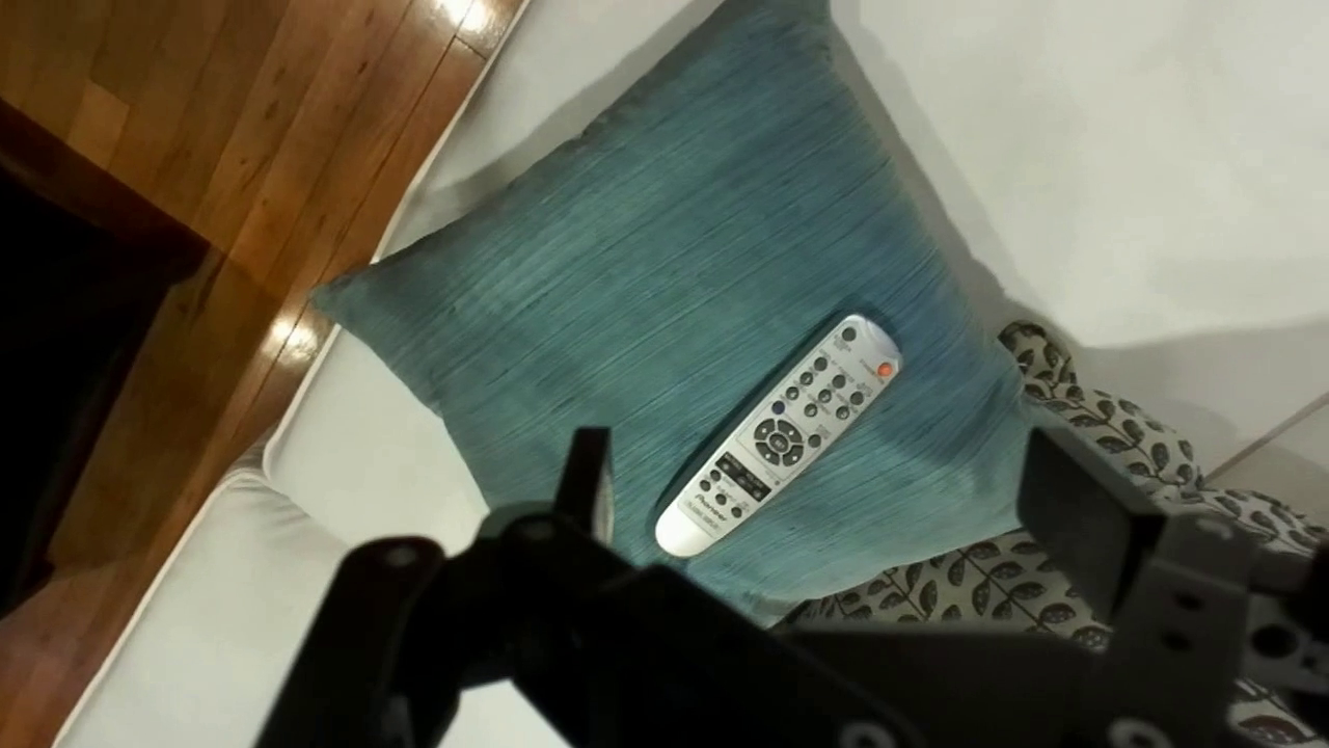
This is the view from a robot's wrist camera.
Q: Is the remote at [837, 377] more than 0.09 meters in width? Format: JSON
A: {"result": false}
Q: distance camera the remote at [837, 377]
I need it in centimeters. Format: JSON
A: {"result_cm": 40.6}
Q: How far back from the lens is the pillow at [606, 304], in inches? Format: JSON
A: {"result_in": 16.2}
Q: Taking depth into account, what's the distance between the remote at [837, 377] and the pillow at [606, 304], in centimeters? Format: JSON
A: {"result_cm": 12.9}
